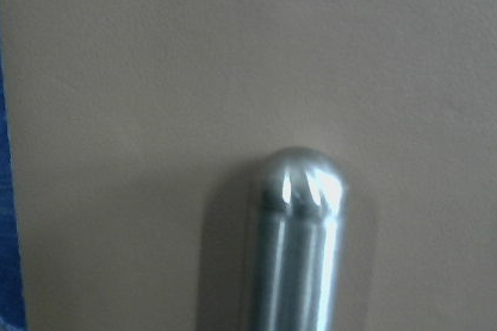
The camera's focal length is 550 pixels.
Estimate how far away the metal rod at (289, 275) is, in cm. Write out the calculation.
Physical span ≈ 2.1 cm
Opposite edges: (253, 273), (335, 278)
Apparent span = sqrt((335 - 253)^2 + (278 - 273)^2) = 82 px
Depth = focal length * physical span / apparent span = 550 * 2.1 / 82 = 14.1 cm
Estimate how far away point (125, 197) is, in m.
0.151
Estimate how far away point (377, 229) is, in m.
0.153
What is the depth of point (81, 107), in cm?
14.4
